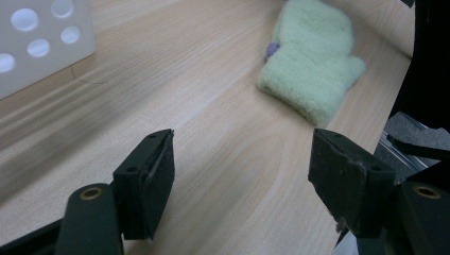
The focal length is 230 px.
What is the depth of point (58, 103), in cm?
11.4
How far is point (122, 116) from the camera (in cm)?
12.2
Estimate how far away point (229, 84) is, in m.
0.157
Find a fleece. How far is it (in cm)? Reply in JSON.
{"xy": [311, 71], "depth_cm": 16.0}
